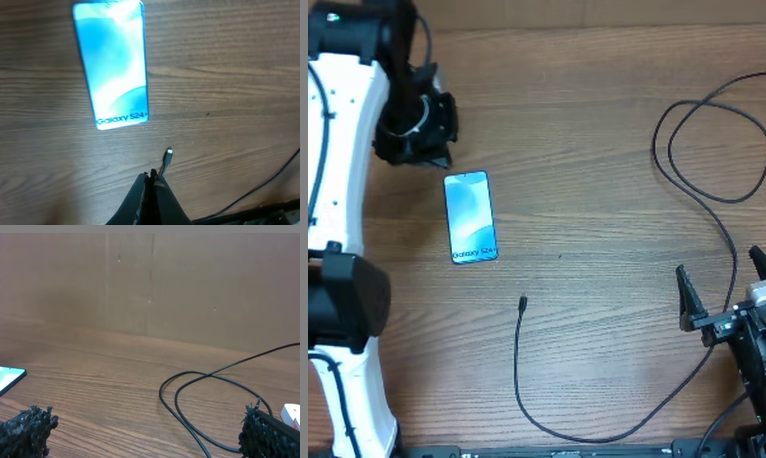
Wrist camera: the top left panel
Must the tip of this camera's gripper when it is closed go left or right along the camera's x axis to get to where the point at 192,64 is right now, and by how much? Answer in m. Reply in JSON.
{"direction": "right", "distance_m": 0.058}

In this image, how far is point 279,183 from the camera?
485 mm

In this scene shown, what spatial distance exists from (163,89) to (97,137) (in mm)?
118

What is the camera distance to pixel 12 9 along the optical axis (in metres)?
0.203

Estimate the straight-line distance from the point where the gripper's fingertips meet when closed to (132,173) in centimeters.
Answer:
26.4

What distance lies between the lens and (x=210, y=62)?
0.284 meters

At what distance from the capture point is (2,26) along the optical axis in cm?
20.7

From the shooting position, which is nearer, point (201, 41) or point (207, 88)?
point (201, 41)

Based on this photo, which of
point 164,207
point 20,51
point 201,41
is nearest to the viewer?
point 164,207

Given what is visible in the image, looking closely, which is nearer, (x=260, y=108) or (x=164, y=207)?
(x=164, y=207)

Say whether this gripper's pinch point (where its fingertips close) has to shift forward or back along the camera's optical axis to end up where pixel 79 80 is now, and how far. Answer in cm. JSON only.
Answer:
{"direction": "forward", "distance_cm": 15.7}

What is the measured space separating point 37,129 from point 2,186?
0.112 m

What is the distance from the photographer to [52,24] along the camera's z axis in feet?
0.712

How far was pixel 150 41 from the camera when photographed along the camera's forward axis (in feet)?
0.821

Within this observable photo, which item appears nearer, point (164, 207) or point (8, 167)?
point (164, 207)

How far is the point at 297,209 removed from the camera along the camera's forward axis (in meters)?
0.525

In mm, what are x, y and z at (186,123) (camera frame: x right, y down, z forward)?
(58, 19, 326)

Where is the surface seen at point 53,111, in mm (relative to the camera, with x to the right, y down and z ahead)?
(-125, -1, 262)

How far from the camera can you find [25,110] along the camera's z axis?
25.3 cm

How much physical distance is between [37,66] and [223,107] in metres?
0.270

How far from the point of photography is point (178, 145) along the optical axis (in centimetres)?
34.3

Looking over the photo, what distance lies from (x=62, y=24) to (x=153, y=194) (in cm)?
21.4

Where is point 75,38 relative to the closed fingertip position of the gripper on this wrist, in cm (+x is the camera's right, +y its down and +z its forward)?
(-8.4, -11.8, 13.3)

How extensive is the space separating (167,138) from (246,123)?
148 mm

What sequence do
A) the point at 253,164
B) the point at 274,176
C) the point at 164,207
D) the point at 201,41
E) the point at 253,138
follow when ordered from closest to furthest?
1. the point at 164,207
2. the point at 201,41
3. the point at 253,138
4. the point at 253,164
5. the point at 274,176

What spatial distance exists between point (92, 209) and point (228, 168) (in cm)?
27.4

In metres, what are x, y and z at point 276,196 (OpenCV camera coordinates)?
(0.325, 0.216, 0.510)
